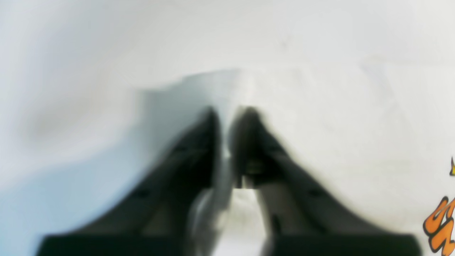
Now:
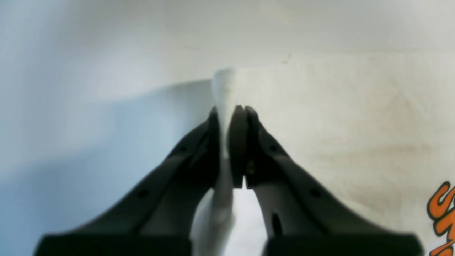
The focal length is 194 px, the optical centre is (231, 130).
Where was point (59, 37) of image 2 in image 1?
out of view
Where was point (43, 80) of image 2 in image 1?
out of view
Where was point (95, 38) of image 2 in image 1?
out of view
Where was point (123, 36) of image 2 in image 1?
out of view
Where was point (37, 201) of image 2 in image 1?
out of view
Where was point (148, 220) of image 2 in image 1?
on the gripper
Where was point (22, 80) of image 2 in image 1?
out of view
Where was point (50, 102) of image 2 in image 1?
out of view
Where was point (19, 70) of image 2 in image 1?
out of view
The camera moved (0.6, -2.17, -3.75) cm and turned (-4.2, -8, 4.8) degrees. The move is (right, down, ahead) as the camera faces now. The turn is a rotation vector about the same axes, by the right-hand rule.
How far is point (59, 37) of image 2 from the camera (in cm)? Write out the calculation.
Match in image 1: out of view, so can't triangulate
Depth: about 13.7 cm
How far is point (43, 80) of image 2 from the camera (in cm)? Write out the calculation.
Match in image 1: out of view, so can't triangulate
Depth: about 13.4 cm
